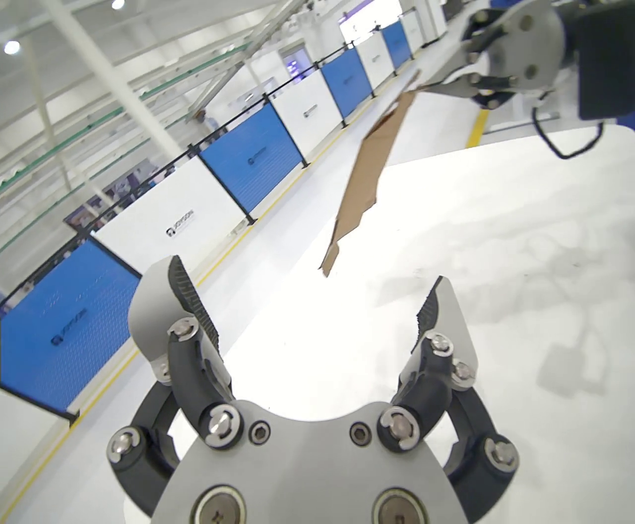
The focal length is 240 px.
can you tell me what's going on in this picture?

a robot gripper is open over a white table while another gripper at the upper right holds a piece of brown cardboard, with blue and white barrier panels along a walkway in a big bright hall behind.

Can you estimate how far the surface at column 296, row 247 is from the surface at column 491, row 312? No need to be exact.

1924 mm

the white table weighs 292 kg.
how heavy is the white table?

the white table weighs 292 kg.

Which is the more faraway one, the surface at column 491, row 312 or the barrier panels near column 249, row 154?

the barrier panels near column 249, row 154

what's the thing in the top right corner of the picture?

it's another robot gripper, partly cut off by the edge of the picture.

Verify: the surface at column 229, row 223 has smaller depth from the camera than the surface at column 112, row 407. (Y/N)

N

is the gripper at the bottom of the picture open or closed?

it's open, with its two fingers spread apart.

